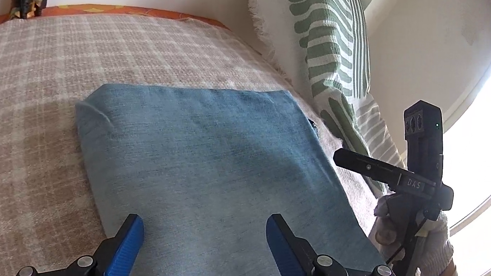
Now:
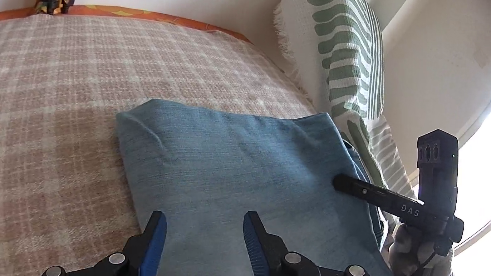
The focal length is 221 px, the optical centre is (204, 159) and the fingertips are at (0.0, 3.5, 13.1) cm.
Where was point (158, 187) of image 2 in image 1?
[106, 162]
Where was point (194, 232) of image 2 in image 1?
[142, 203]
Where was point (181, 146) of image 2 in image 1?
[128, 121]
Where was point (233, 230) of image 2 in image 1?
[188, 201]
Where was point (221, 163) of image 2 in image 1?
[172, 135]
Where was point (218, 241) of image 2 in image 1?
[171, 212]
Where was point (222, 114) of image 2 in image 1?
[174, 90]
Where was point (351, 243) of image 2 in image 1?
[328, 216]
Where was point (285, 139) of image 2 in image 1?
[247, 109]
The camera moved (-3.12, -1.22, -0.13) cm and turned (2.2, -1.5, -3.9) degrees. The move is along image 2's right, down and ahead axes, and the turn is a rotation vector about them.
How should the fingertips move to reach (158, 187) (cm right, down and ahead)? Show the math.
Match in image 1: (106, 162)
Lens distortion: too large to triangulate
Estimated depth ≈ 13.9 cm
Right of the camera ≈ -3.0 cm
Down from the camera ≈ 1.9 cm
From the fingertips = (right, down, depth) - fingertips = (-3.0, 1.9, 13.9) - (0.0, 3.5, 13.1) = (-3.0, -1.6, 0.8) cm
Is that point where the fingertips would close? maybe
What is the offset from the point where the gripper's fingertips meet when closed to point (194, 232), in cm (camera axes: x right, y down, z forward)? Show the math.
Match in image 1: (142, 203)
Lens distortion: small
Without the rotation = (142, 203) rotated by (-2.2, 1.5, 3.9) degrees = (145, 207)
Shift in x = 145 - 194 = -49 px
Pixels from centre = 145 - 204 = -59 px
Depth = (focal length × move right - pixels from centre × move ahead) / shift = (221 × (-3.12) - (-59) × (-0.13)) / (-49) = (-689.52 - 7.67) / (-49) = -697.19 / (-49) = 14.2 cm
Right of the camera ≈ -0.7 cm
Down from the camera ≈ 4.9 cm
From the fingertips = (right, down, depth) - fingertips = (-0.7, 4.9, 14.2) - (0.0, 3.5, 13.1) = (-0.7, 1.4, 1.1) cm
Is that point where the fingertips would close? maybe
